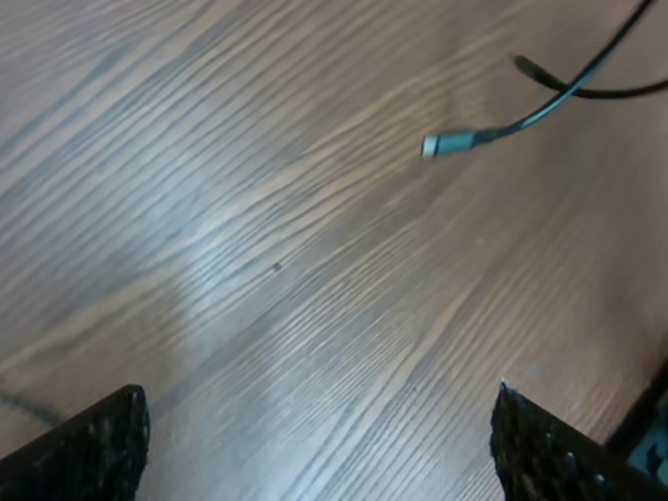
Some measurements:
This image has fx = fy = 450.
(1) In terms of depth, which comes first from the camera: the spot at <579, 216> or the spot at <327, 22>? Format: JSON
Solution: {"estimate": "spot at <327, 22>"}
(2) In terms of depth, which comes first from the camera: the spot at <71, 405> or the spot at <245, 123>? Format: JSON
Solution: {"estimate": "spot at <71, 405>"}
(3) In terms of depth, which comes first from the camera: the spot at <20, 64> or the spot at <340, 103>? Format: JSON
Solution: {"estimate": "spot at <20, 64>"}
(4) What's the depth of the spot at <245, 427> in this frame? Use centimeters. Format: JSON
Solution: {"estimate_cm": 29.8}
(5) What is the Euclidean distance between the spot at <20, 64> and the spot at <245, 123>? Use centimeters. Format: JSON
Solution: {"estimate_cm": 13.6}
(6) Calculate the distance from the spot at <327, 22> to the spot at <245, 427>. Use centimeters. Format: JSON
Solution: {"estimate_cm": 29.5}
